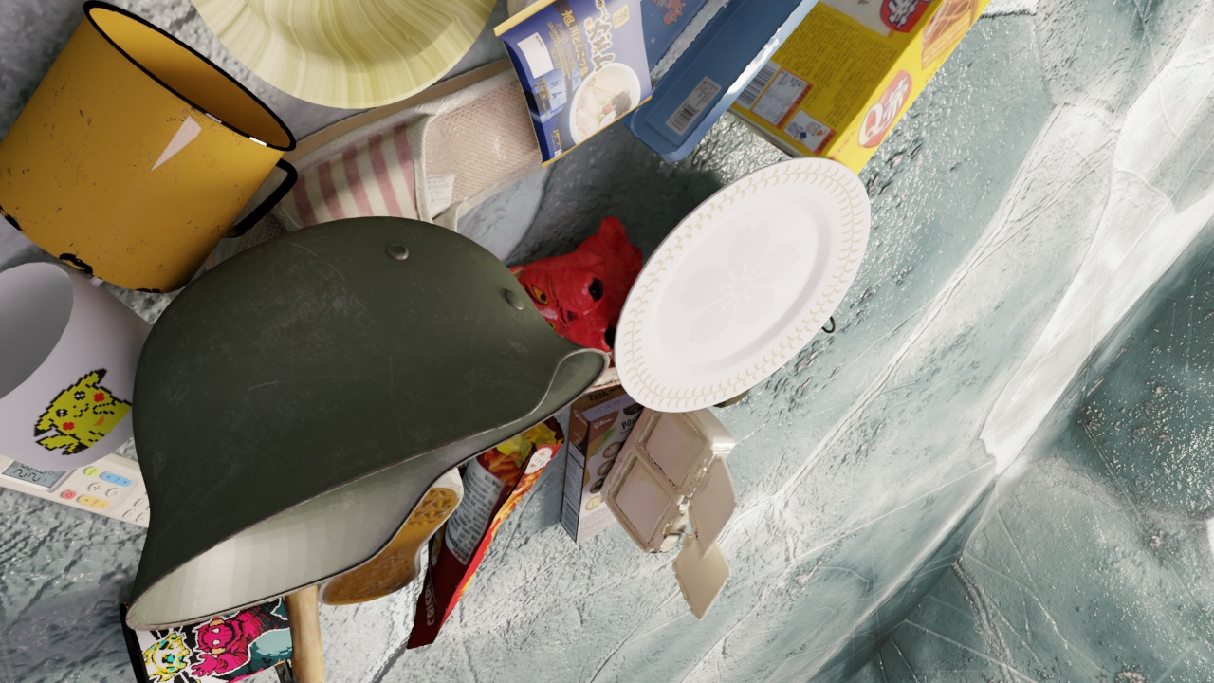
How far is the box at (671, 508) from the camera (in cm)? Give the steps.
Edge pixels: (699, 409), (699, 618)
True span across the view ≈ 19.0 cm
Apparent span = 618 − 409 = 209 px
Focal length ≈ 870 px
Depth = focal length × true span / apparent span = 870 × 19.0 / 209 = 79.1 cm
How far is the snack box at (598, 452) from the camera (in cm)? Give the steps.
Edge pixels: (616, 386), (576, 543)
True span across the view ≈ 16.7 cm
Apparent span = √((616 − 576)² + (543 − 386)²) = 162 px
Depth = focal length × true span / apparent span = 870 × 16.7 / 162 = 89.7 cm
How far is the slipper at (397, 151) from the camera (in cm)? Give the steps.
Edge pixels: (206, 265), (537, 141)
True span across the view ≈ 22.0 cm
Apparent span = √((537 − 206)² + (265 − 141)²) = 353 px
Depth = focal length × true span / apparent span = 870 × 22.0 / 353 = 54.2 cm
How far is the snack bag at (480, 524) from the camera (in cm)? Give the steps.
Edge pixels: (555, 420), (406, 646)
True span across the view ≈ 22.4 cm
Apparent span = √((555 − 406)² + (646 − 420)²) = 271 px
Depth = focal length × true span / apparent span = 870 × 22.4 / 271 = 71.9 cm
